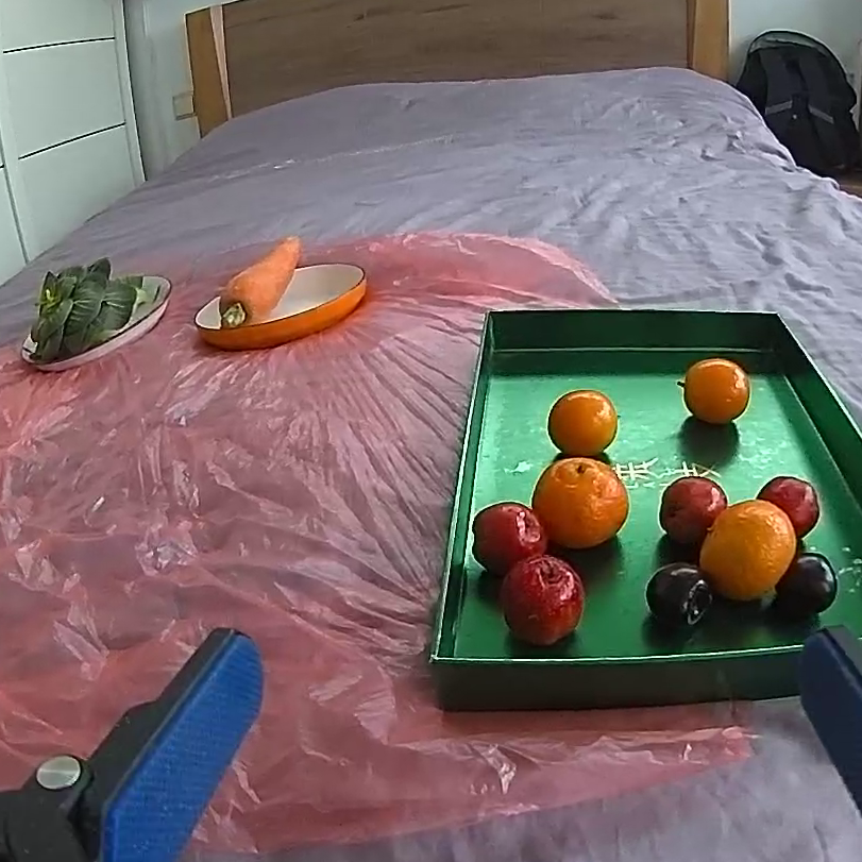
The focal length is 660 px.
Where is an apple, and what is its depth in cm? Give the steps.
Pixel: (541, 597)
Edge pixels: (525, 559), (560, 641)
Span in the image = √((560 − 525)² + (641 − 559)²) = 89 px
Real span ≈ 3.7 cm
Distance = focal length × real span / span in the image = 660 × 3.7 / 89 = 27.4 cm
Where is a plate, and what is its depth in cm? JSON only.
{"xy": [150, 310], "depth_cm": 59.0}
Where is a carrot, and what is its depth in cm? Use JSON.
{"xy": [264, 281], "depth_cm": 56.6}
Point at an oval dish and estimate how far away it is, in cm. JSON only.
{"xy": [327, 310], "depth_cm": 54.4}
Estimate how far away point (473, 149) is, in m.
1.127
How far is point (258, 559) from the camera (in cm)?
30.4
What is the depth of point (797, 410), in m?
0.407
